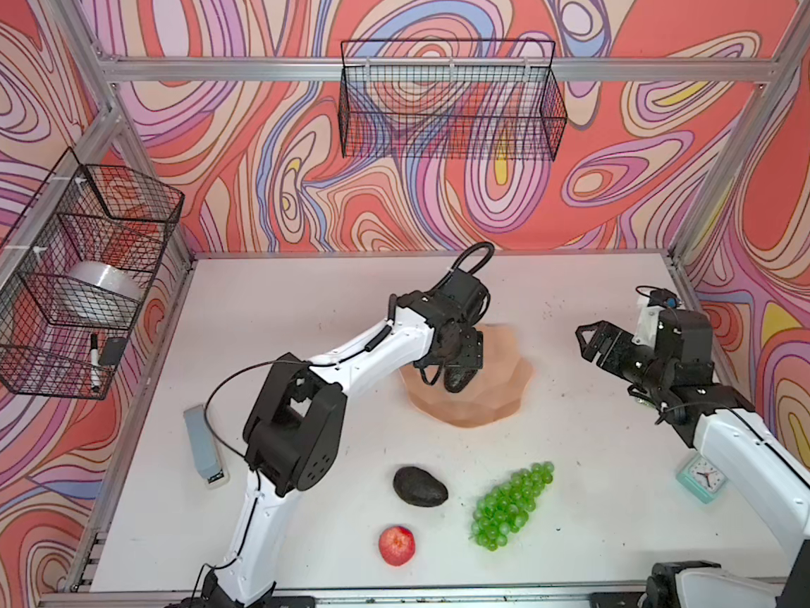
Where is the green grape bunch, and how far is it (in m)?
(499, 515), 0.813 m
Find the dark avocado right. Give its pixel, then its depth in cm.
(417, 487), 83.2 cm
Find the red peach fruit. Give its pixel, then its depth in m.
(397, 544), 0.782 m
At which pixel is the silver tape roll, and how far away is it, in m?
(100, 274), 0.756 m
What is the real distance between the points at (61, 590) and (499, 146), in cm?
110.8
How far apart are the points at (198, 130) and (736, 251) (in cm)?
112.2
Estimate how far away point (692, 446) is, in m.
0.61
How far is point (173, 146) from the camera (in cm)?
104.2
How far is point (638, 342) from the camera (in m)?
0.77
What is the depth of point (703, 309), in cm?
120.5
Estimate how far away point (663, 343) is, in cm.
67.3
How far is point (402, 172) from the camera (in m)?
1.11
